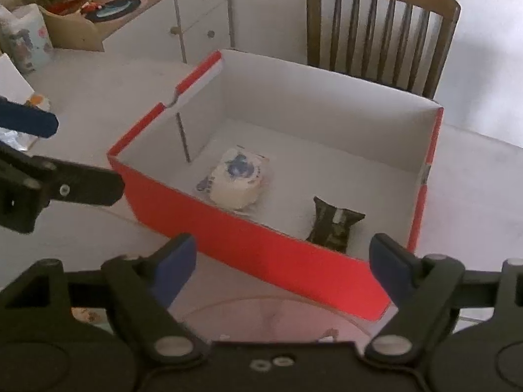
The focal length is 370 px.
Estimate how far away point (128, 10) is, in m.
0.76
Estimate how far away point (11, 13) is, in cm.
56.7
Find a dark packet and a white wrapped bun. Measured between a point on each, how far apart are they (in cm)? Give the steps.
Dark packet: at (335, 224), depth ~ 35.2 cm
White wrapped bun: at (235, 179), depth ~ 37.8 cm
Difference across the image ~ 10.7 cm
Depth difference = 37.8 - 35.2 = 2.6 cm
Straight-line distance = sqrt(difference across the image**2 + depth difference**2) = sqrt(10.7**2 + 2.6**2) = 11.0 cm
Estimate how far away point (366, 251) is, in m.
0.37
